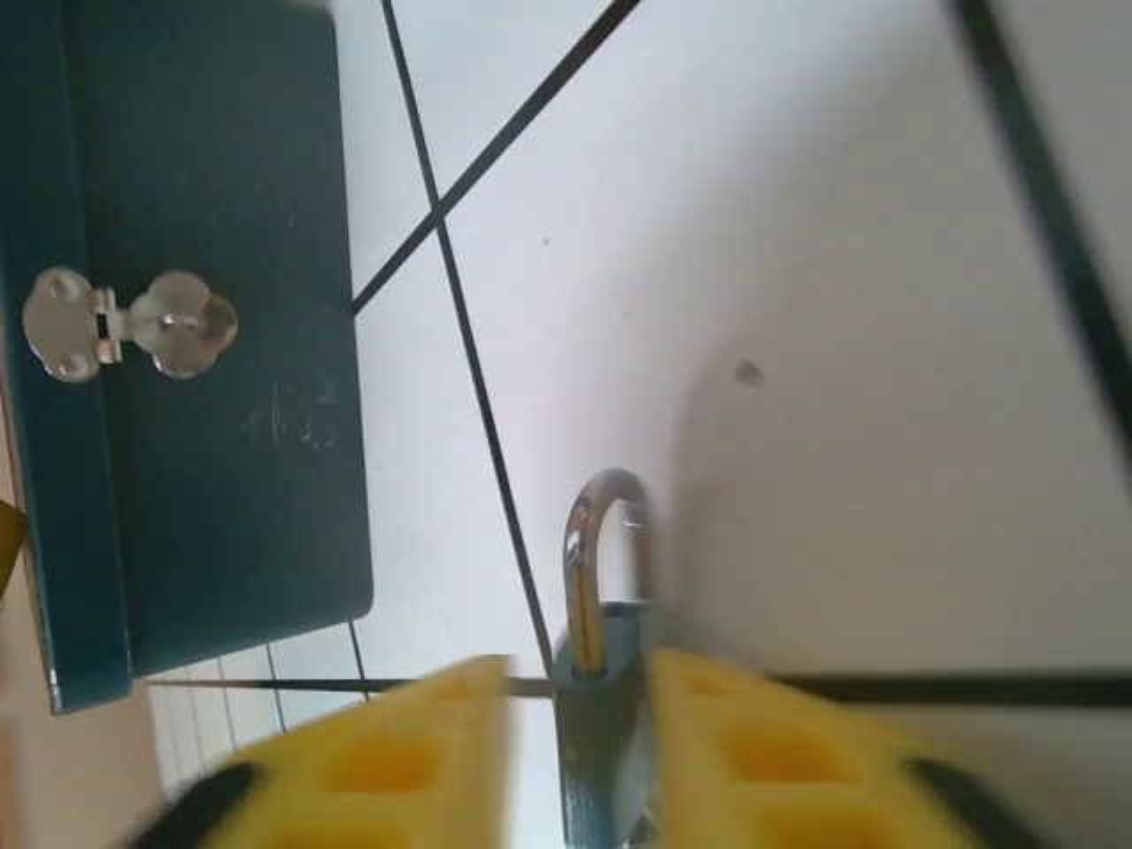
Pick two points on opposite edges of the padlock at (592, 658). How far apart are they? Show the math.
Physical size ≈ 1.3 cm
Opposite edges: (554, 658), (642, 658)
Apparent size = 642 - 554 = 88 px
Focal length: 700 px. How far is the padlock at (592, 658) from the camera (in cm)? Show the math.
Depth = focal length × physical size / apparent size = 700 × 1.3 / 88 = 10.3 cm
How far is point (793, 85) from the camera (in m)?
0.083
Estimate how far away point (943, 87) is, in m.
0.070
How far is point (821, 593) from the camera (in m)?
0.087
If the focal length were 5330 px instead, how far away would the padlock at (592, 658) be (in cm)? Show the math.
Depth = focal length × physical size / apparent size = 5330 × 1.3 / 88 = 78.7 cm
